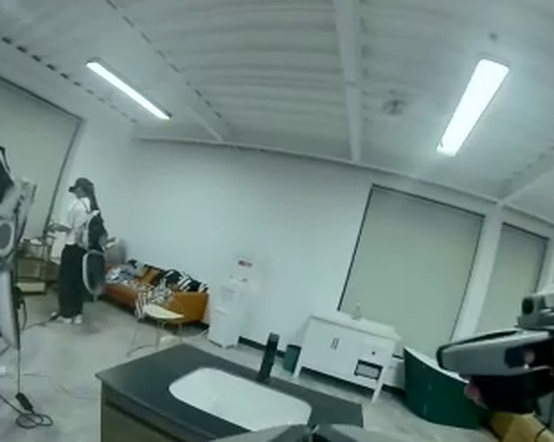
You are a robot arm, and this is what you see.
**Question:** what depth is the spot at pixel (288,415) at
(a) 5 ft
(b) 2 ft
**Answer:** (b)

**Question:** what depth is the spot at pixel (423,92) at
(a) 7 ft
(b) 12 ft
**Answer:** (a)

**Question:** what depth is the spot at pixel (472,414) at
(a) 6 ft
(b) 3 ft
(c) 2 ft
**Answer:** (a)

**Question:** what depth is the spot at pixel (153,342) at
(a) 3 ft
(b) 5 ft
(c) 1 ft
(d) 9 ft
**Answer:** (d)

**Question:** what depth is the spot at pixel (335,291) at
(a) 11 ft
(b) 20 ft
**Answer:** (a)

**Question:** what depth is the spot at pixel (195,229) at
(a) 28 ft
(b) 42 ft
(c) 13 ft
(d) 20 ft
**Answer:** (c)

